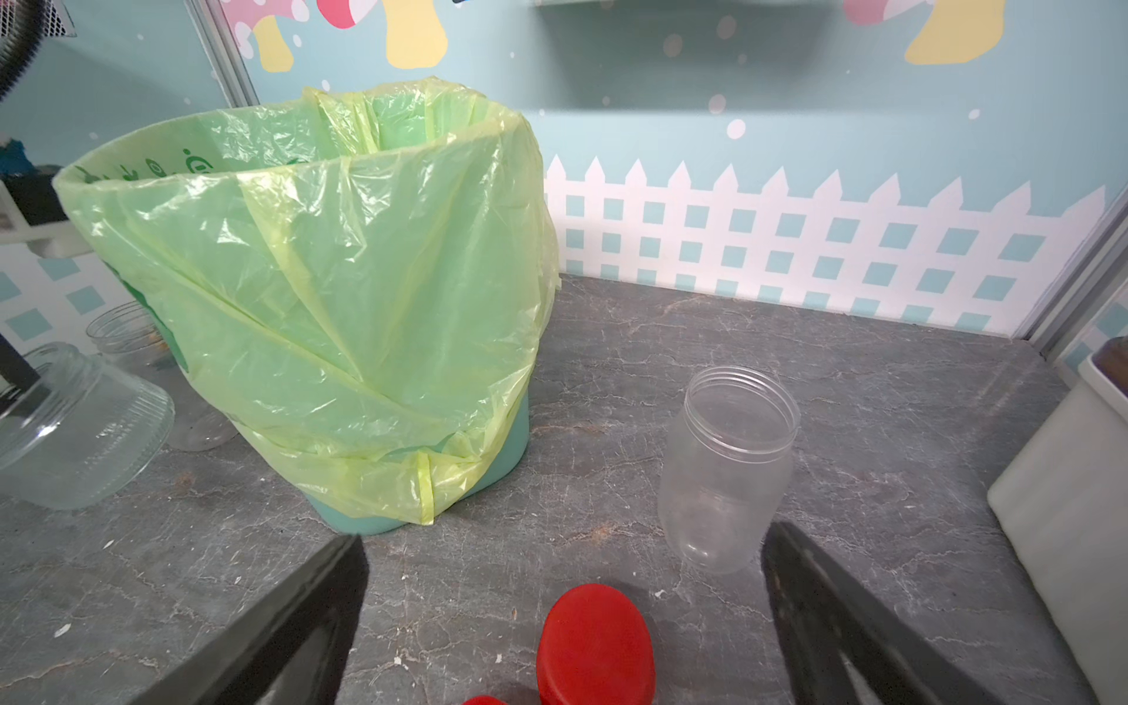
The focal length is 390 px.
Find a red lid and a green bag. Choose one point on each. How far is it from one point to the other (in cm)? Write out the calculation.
Red lid: pixel (597, 652), depth ≈ 22.7 cm
Green bag: pixel (331, 236), depth ≈ 16.3 cm
Difference across the image ≈ 23.9 cm
Depth difference = 22.7 − 16.3 = 6.4 cm
Distance = √(difference across the image² + depth difference²) = √(23.9² + 6.4²) = 24.7 cm
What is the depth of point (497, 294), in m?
0.226
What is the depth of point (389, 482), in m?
0.248
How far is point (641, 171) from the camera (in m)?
0.562
